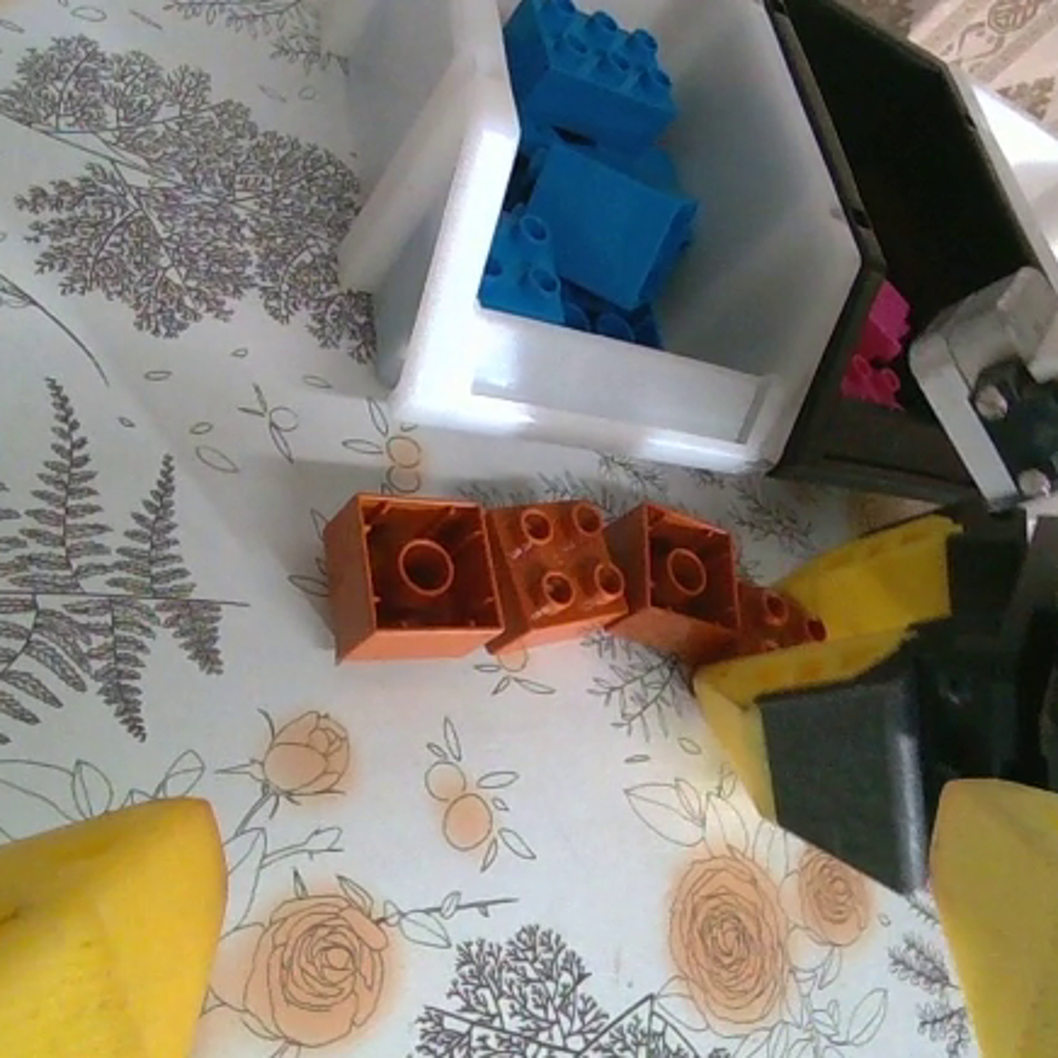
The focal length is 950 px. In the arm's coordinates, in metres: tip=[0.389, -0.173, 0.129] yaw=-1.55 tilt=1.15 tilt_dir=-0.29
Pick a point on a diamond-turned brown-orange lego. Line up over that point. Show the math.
Diamond-turned brown-orange lego: at (408, 561)
Where the gripper would land: (233, 970)
Gap right in the picture ≈ 0.019 m
Gap up in the picture ≈ 0.082 m
Picture right, in the arm's axes = (cos(yaw), sin(yaw)) = (cos(-1.55), sin(-1.55)) = (0.021, -1.000)
Picture up, in the arm's axes = (-sin(yaw), cos(yaw)) = (1.000, 0.021)
Move = gap right × picture right + gap up × picture up = 0.019 × (0.021, -1.000) + 0.082 × (1.000, 0.021) = (0.082, -0.017) m
New position = tip + move = (0.389, -0.173) + (0.082, -0.017) = (0.471, -0.190) m
Distance to move = √(0.082² + (-0.017)²) = 0.084 m
Lined up already (within 0.02 m)? 0.084 ≥ 0.02, so no
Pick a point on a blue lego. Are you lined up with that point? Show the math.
Blue lego: at (520, 285)
Where the gripper would land: (233, 970)
Gap right in the picture ≈ 0.027 m
Gap up in the picture ≈ 0.146 m
Picture right, in the arm's axes = (cos(yaw), sin(yaw)) = (cos(-1.55), sin(-1.55)) = (0.021, -1.000)
Picture up, in the arm's axes = (-sin(yaw), cos(yaw)) = (1.000, 0.021)
Move = gap right × picture right + gap up × picture up = 0.027 × (0.021, -1.000) + 0.146 × (1.000, 0.021) = (0.147, -0.024) m
New position = tip + move = (0.389, -0.173) + (0.147, -0.024) = (0.536, -0.197) m
Distance to move = √(0.147² + (-0.024)²) = 0.149 m
Lined up (within 0.02 m)? 0.149 ≥ 0.02, so no
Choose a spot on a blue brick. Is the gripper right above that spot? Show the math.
Blue brick: at (624, 229)
Where the gripper would land: (233, 970)
Gap right in the picture ≈ 0.053 m
Gap up in the picture ≈ 0.175 m
Picture right, in the arm's axes = (cos(yaw), sin(yaw)) = (cos(-1.55), sin(-1.55)) = (0.021, -1.000)
Picture up, in the arm's axes = (-sin(yaw), cos(yaw)) = (1.000, 0.021)
Move = gap right × picture right + gap up × picture up = 0.053 × (0.021, -1.000) + 0.175 × (1.000, 0.021) = (0.176, -0.049) m
New position = tip + move = (0.389, -0.173) + (0.176, -0.049) = (0.565, -0.222) m
Distance to move = √(0.176² + (-0.049)²) = 0.183 m
Lined up (within 0.02 m)? 0.183 ≥ 0.02, so no
